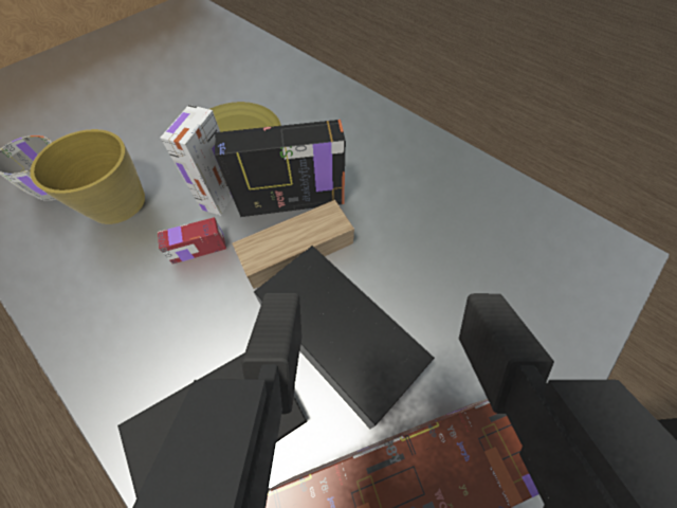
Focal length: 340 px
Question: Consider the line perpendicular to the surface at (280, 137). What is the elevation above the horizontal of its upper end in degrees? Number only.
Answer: 90

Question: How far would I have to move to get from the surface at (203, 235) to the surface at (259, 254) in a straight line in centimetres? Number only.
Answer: 7.5

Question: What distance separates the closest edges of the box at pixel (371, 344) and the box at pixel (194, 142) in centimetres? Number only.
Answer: 15.7

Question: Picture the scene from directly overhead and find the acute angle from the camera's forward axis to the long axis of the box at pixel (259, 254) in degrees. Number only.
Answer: 62

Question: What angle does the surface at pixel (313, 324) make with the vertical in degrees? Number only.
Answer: 90

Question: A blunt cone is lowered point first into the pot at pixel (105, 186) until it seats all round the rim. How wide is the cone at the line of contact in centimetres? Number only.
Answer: 10.0

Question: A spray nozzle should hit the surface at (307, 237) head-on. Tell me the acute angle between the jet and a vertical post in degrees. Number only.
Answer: 0

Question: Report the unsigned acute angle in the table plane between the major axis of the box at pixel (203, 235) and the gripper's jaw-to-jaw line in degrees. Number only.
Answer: 19

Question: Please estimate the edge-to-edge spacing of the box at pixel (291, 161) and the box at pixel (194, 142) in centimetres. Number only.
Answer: 1.1

